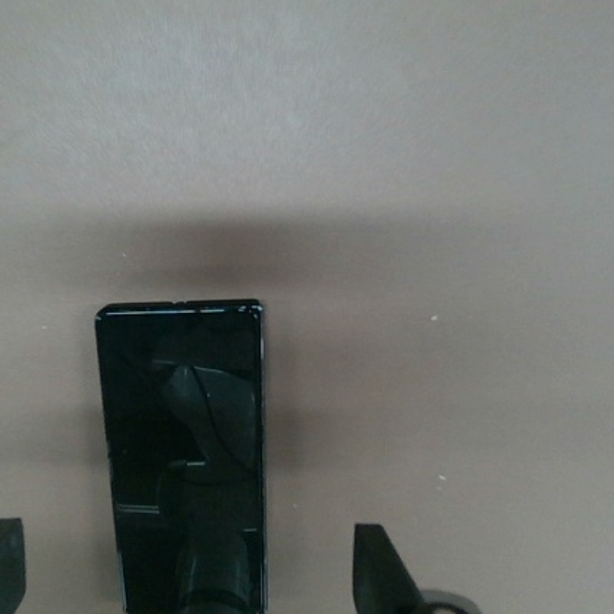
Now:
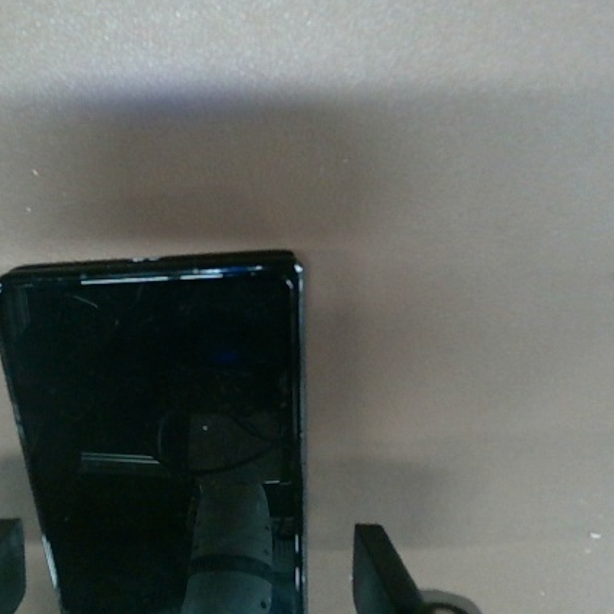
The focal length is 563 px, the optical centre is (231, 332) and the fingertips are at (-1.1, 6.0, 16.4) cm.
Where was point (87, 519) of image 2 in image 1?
[138, 451]
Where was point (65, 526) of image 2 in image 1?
[124, 456]
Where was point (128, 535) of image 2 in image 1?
[161, 462]
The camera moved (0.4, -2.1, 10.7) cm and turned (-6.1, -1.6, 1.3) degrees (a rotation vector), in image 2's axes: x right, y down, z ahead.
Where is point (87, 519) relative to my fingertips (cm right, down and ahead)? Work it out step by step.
Same point in image 1: (138, 451)
Lens distortion: small
Without the rotation = (138, 451) rotated by (6.1, 1.6, -1.3) degrees = (157, 391)
Disparity in y = 391 - 519 = -128 px
Pixels from centre = 391 - 332 = 59 px
Depth = (focal length · move down - pixels from centre · move ahead) / disparity = (563 · (-2.1) - 59 · 10.7) / (-128) = (-1182.3 - 631.3) / (-128) = -1813.6 / (-128) = 14.2 cm
Right of the camera = (x - centre x) · depth / focal length = (87 - 231) · 14.2 / 563 = -3.6 cm
Down from the camera = (y - centre y) · depth / focal length = (519 - 332) · 14.2 / 563 = 4.7 cm
From the fingertips = (right, down, depth) - fingertips = (-3.6, 4.7, 14.2) - (-1.1, 6.0, 16.4) = (-2.5, -1.3, -2.2) cm
If I closed now, would that point be between the fingertips? maybe
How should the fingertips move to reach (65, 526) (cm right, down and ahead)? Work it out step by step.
Same point in image 1: (124, 456)
Lens distortion: small
Without the rotation = (124, 456) rotated by (6.1, 1.6, -1.3) degrees = (144, 396)
Disparity in y = 396 - 526 = -130 px
Pixels from centre = 396 - 332 = 64 px
Depth = (focal length · move down - pixels from centre · move ahead) / disparity = (563 · (-2.1) - 64 · 10.7) / (-130) = (-1182.3 - 684.8) / (-130) = -1867.1 / (-130) = 14.4 cm
Right of the camera = (x - centre x) · depth / focal length = (65 - 231) · 14.4 / 563 = -4.2 cm
Down from the camera = (y - centre y) · depth / focal length = (526 - 332) · 14.4 / 563 = 5.0 cm
From the fingertips = (right, down, depth) - fingertips = (-4.2, 5.0, 14.4) - (-1.1, 6.0, 16.4) = (-3.1, -1.0, -2.0) cm
If I closed now, would that point be between the fingertips? maybe
